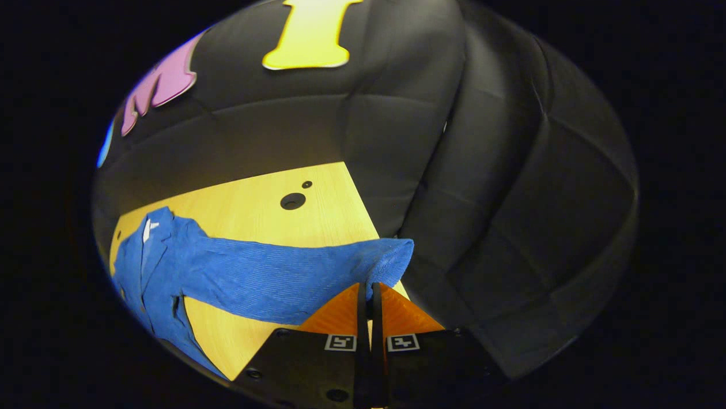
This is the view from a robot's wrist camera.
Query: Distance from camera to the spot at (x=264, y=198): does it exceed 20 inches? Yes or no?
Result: No.
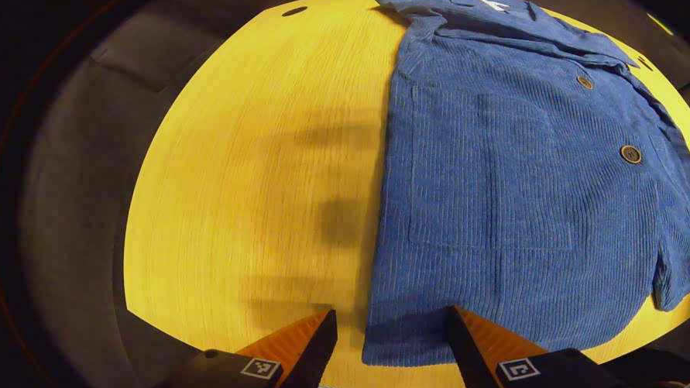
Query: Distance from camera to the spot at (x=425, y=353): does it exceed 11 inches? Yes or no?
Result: No.
